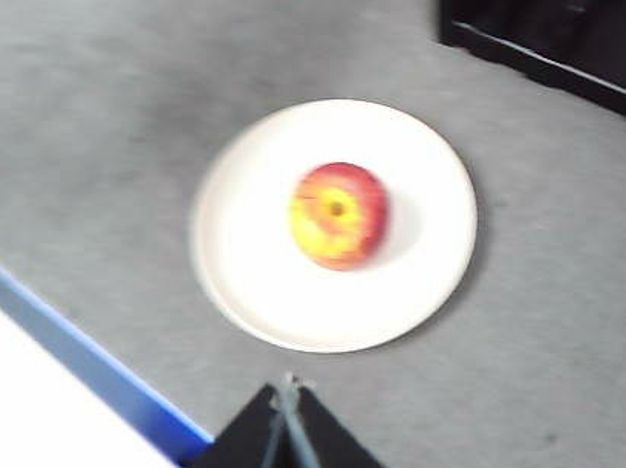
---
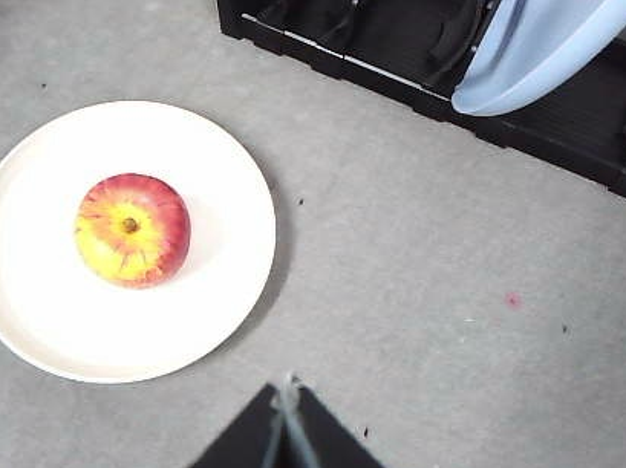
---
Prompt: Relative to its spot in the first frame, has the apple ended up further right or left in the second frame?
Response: left

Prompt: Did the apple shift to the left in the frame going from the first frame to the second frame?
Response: yes

